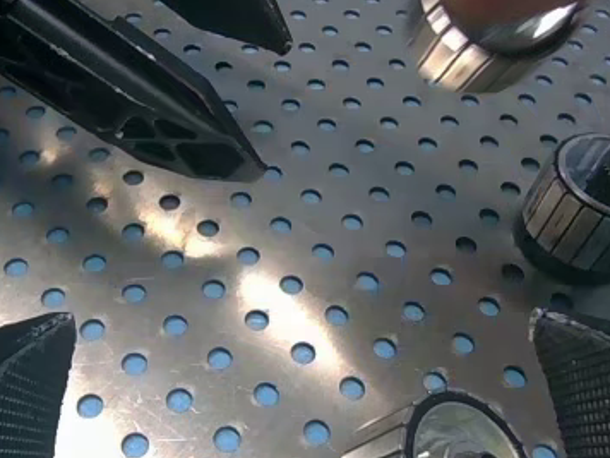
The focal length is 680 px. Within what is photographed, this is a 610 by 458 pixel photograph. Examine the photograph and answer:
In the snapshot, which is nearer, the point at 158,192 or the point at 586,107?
the point at 158,192

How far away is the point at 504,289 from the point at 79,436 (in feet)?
0.430

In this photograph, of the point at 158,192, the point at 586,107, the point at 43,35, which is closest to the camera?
the point at 43,35

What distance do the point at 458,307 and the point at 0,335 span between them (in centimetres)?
14.8

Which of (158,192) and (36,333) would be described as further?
(158,192)

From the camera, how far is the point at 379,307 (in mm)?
200

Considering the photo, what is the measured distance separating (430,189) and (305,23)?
96mm

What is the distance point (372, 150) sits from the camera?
24.1 centimetres

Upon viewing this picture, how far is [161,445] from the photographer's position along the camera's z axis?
0.534 ft

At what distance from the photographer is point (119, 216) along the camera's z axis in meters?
0.203

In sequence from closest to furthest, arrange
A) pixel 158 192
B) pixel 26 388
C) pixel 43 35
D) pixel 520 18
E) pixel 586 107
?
pixel 26 388, pixel 520 18, pixel 43 35, pixel 158 192, pixel 586 107

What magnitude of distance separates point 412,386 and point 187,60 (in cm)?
14.5

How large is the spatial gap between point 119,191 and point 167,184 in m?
0.015

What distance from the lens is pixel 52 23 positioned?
15.8 centimetres

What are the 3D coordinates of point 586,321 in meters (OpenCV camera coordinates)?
(0.038, 0.013, 0.097)

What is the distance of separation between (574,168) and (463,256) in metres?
0.041

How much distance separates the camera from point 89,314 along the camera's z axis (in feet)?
0.597

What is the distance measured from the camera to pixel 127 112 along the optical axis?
0.562 ft

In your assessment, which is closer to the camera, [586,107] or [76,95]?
[76,95]

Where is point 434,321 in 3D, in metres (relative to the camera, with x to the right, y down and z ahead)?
(0.037, 0.027, 0.201)

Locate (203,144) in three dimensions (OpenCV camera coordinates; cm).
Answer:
(-2.8, -2.3, 18.6)

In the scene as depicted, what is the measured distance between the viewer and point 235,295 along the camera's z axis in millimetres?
193

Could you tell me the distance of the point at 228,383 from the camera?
17.6 centimetres
